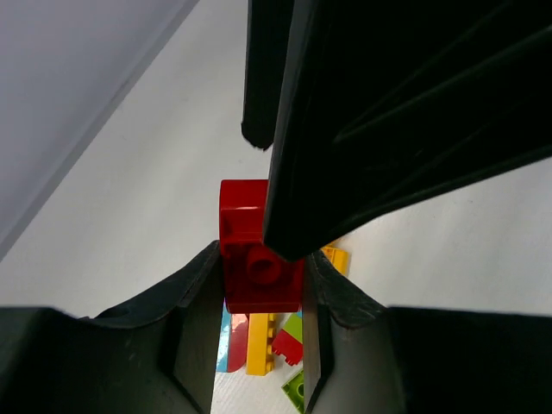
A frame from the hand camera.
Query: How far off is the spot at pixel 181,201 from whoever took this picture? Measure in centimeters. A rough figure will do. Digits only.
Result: 42
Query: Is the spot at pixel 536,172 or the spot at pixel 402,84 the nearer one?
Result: spot at pixel 402,84
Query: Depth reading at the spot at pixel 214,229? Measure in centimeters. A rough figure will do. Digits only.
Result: 41
